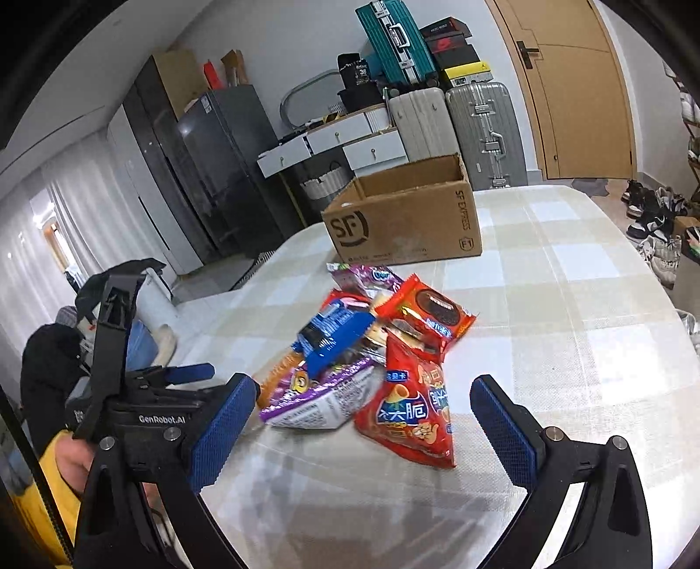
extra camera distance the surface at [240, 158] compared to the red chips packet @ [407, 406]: 170.5cm
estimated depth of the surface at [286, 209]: 235.4cm
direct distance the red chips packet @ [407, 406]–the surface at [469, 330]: 12.7cm
